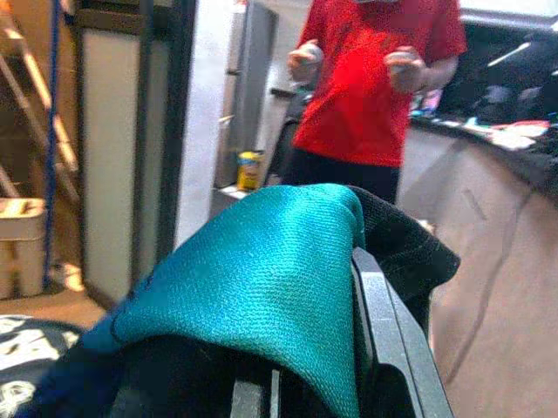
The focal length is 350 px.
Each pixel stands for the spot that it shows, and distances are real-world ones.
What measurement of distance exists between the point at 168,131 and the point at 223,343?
106.3 cm

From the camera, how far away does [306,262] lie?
2.86 inches

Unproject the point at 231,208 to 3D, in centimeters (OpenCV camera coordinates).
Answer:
(-1.2, 0.1, 9.3)

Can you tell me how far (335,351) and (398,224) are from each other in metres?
0.07

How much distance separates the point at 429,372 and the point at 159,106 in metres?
1.06

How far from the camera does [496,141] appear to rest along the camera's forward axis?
1263mm

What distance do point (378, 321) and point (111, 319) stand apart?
5.8 cm

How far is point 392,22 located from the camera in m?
0.95

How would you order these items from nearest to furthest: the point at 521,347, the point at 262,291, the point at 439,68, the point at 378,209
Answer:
the point at 262,291, the point at 378,209, the point at 521,347, the point at 439,68

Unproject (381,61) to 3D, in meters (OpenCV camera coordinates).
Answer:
(0.296, -0.410, 0.980)

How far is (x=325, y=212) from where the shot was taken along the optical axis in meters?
0.09

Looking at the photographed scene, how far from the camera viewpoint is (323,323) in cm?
6.8

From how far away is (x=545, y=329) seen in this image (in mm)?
567

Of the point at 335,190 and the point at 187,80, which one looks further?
the point at 187,80

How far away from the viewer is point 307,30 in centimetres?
109.7

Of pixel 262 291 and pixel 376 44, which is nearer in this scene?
pixel 262 291

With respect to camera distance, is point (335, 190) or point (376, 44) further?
point (376, 44)

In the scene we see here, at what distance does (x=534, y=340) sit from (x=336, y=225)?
0.69 meters

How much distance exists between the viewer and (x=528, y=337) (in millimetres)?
611

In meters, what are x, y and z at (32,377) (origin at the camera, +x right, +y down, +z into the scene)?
(-0.204, 0.143, 0.294)

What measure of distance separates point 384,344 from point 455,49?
110.9cm

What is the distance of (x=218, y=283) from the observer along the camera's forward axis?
0.222 ft

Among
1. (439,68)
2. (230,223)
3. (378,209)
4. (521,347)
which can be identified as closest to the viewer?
(230,223)
